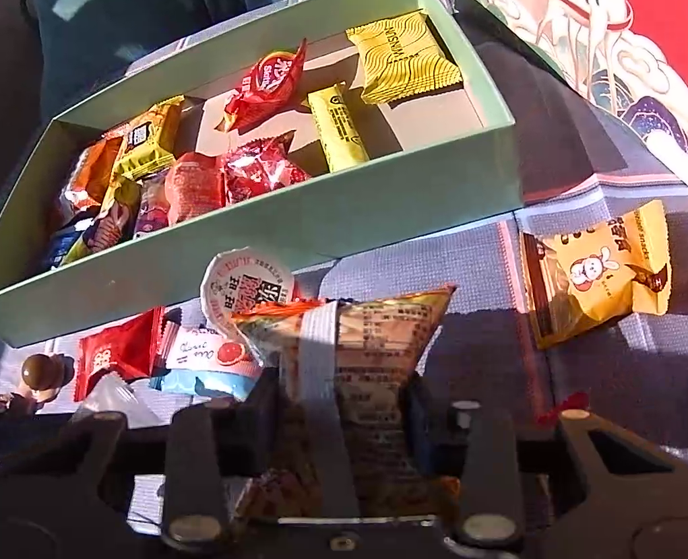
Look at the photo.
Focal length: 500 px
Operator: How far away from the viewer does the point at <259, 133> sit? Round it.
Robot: 37 centimetres
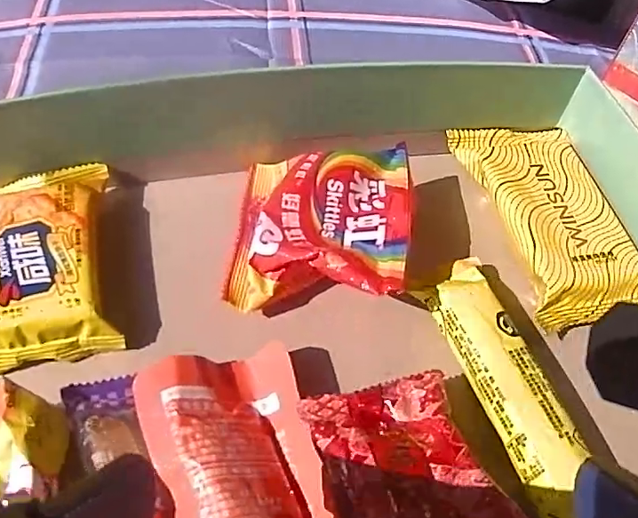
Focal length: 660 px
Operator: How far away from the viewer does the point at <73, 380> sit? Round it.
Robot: 23 centimetres
